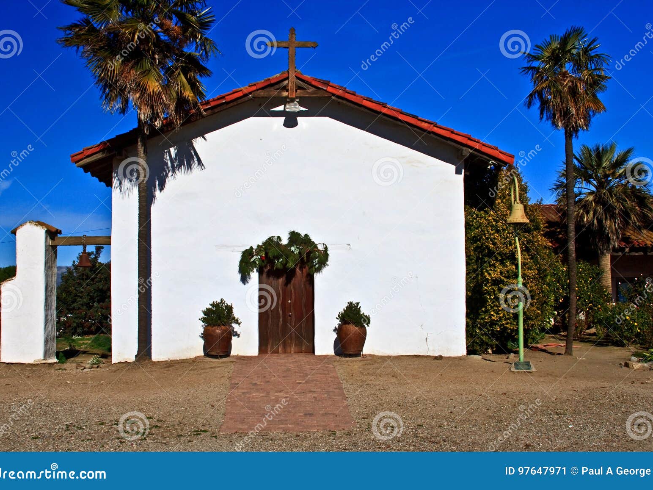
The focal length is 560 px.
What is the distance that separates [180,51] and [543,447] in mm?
9862

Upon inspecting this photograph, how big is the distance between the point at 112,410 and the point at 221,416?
5.93ft

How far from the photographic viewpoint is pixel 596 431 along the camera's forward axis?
748cm

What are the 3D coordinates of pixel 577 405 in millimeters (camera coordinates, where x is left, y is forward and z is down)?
(-3929, 8810, 2523)

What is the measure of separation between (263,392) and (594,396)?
220 inches

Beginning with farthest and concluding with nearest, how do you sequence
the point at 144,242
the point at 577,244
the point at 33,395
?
the point at 577,244 → the point at 144,242 → the point at 33,395

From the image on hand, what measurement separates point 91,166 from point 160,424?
7334 millimetres

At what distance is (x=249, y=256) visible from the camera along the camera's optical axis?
12.7 meters

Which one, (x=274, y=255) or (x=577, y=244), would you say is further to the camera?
(x=577, y=244)

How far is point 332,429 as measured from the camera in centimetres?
760

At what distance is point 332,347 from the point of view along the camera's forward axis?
12.8 meters

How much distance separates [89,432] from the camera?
24.6ft

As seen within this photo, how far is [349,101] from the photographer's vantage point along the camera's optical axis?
12.8 m

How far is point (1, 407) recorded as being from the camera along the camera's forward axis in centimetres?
902

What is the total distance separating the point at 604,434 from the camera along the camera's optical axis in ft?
24.1

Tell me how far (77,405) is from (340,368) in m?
4.93

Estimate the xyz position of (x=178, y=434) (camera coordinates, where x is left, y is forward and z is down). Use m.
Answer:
(1.95, 7.39, 2.50)

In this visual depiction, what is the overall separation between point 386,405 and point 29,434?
5065 millimetres

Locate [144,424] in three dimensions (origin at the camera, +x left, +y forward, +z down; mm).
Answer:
(2533, 7815, 2504)

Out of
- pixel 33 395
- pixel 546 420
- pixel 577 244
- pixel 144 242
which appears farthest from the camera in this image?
pixel 577 244

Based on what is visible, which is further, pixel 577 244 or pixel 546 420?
pixel 577 244

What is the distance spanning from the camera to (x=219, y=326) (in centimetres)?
1220

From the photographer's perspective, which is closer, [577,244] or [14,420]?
[14,420]
